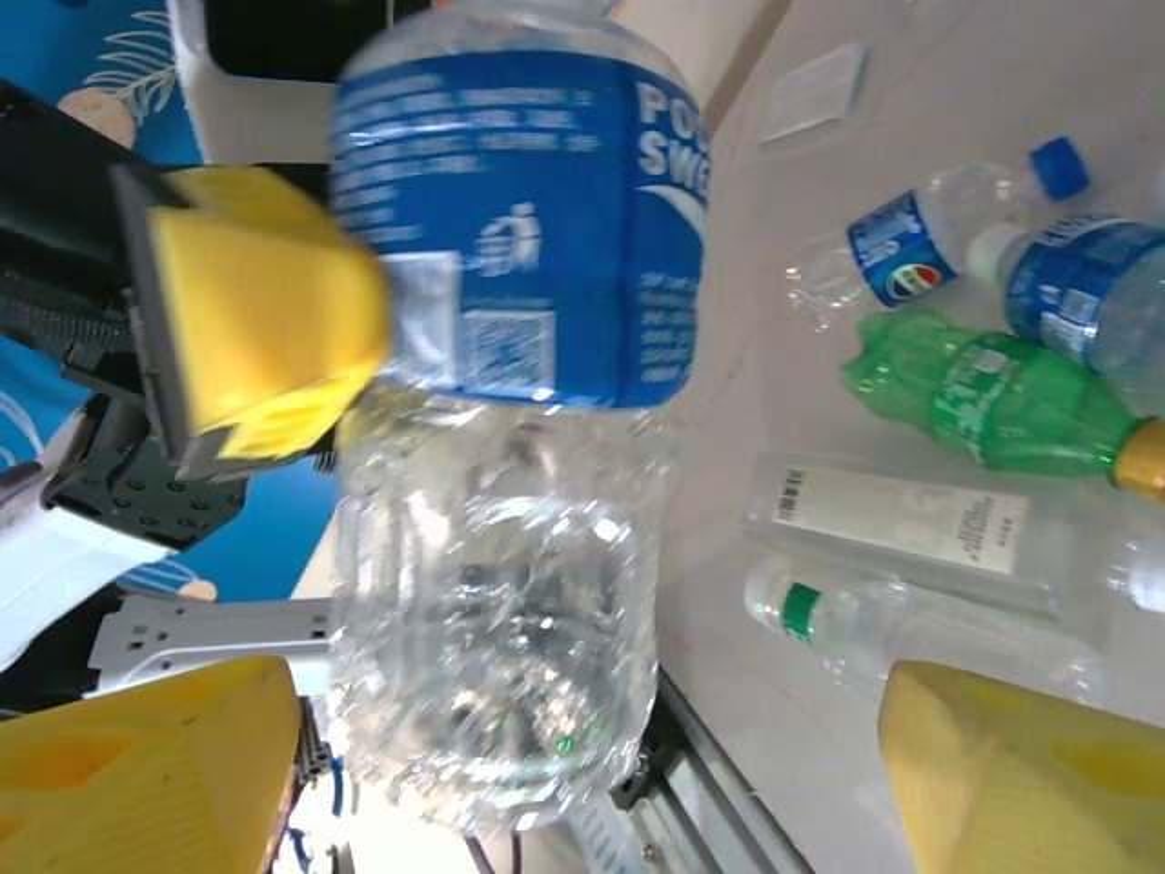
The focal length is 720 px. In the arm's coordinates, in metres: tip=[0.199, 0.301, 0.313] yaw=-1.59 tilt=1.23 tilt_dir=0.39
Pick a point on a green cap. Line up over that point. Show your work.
Green cap: at (798, 601)
Going straight down, the gripper lands: right of the picture
Offset right in the picture: about -0.120 m
Offset up in the picture: about 0.108 m
Picture right, in the arm's axes = (cos(yaw), sin(yaw)) = (cos(-1.59), sin(-1.59)) = (-0.019, -1.000)
Picture up, in the arm's axes = (-sin(yaw), cos(yaw)) = (1.000, -0.019)
Move = offset right * picture right + offset up * picture up = -0.120 * (-0.019, -1.000) + 0.108 * (1.000, -0.019) = (0.110, 0.118) m
New position = tip + move = (0.199, 0.301) + (0.110, 0.118) = (0.309, 0.419) m
Length of the move = sqrt(0.110^2 + 0.118^2) = 0.161 m
Lined up already (within 0.02 m)? 0.161 >= 0.02, so no
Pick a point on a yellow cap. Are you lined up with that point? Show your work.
Yellow cap: at (1138, 468)
Going straight down, the gripper lands: right of the picture
Offset right in the picture: about 0.037 m (measured parallel to the ground, though from here the point appears left of the landing spot)
Offset up in the picture: about 0.120 m
Picture right, in the arm's axes = (cos(yaw), sin(yaw)) = (cos(-1.59), sin(-1.59)) = (-0.019, -1.000)
Picture up, in the arm's axes = (-sin(yaw), cos(yaw)) = (1.000, -0.019)
Move = offset right * picture right + offset up * picture up = 0.037 * (-0.019, -1.000) + 0.120 * (1.000, -0.019) = (0.119, -0.039) m
New position = tip + move = (0.199, 0.301) + (0.119, -0.039) = (0.318, 0.262) m
Length of the move = sqrt(0.119^2 + (-0.039)^2) = 0.125 m
Lined up (within 0.02 m)? 0.125 >= 0.02, so no
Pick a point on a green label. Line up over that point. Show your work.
Green label: at (992, 359)
Going straight down, the gripper lands: right of the picture
Offset right in the picture: about 0.008 m (measured parallel to the ground, though from here the point appears left of the landing spot)
Offset up in the picture: about 0.182 m
Picture right, in the arm's axes = (cos(yaw), sin(yaw)) = (cos(-1.59), sin(-1.59)) = (-0.019, -1.000)
Picture up, in the arm's axes = (-sin(yaw), cos(yaw)) = (1.000, -0.019)
Move = offset right * picture right + offset up * picture up = 0.008 * (-0.019, -1.000) + 0.182 * (1.000, -0.019) = (0.182, -0.011) m
New position = tip + move = (0.199, 0.301) + (0.182, -0.011) = (0.381, 0.290) m
Length of the move = sqrt(0.182^2 + (-0.011)^2) = 0.182 m
Lined up already (within 0.02 m)? 0.182 >= 0.02, so no
